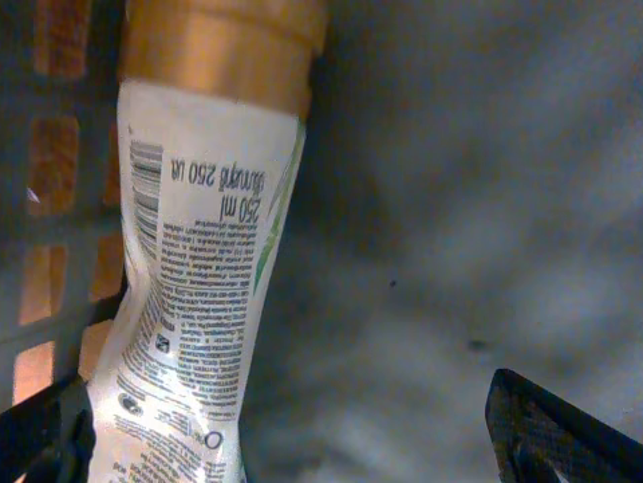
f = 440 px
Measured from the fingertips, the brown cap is 7.7cm away.
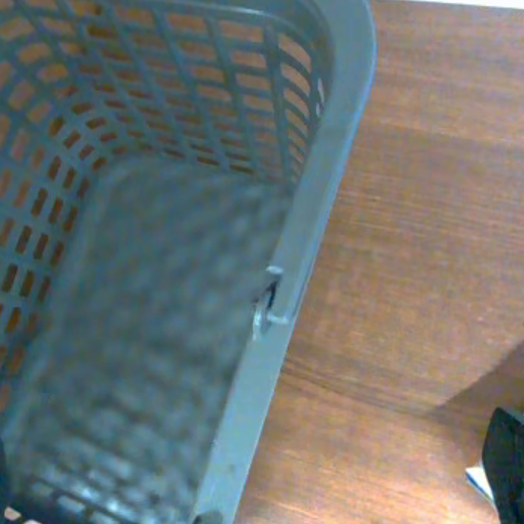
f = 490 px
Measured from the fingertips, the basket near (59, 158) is 42.8cm away.
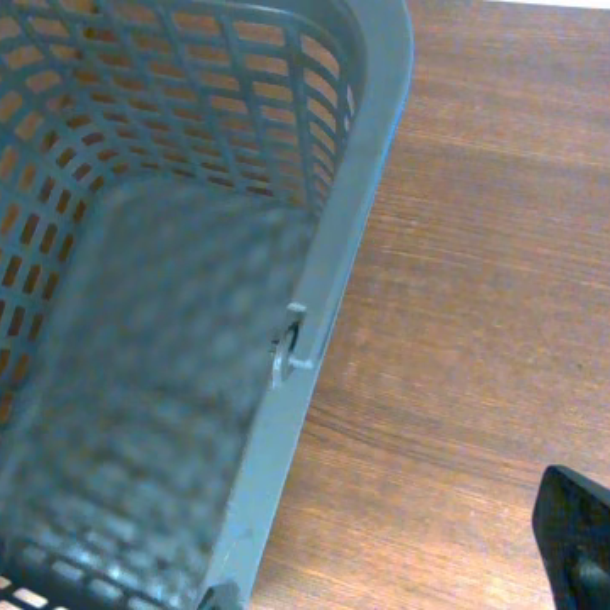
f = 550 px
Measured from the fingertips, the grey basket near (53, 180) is 42.4cm away.
